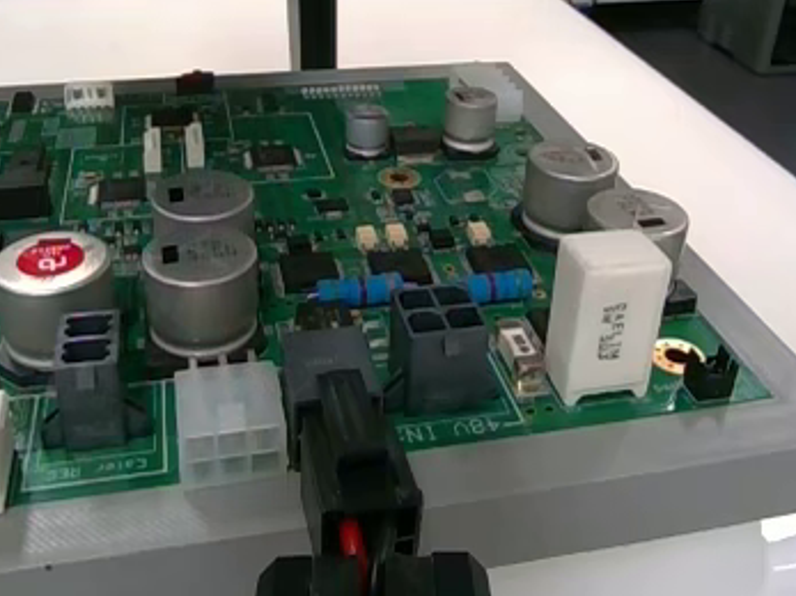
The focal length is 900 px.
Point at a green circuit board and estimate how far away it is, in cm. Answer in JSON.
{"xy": [317, 191], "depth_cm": 19.7}
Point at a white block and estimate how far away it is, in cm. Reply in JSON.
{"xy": [609, 303], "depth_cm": 13.0}
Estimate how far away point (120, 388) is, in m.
0.125
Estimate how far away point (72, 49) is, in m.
0.667
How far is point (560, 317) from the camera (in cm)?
13.6
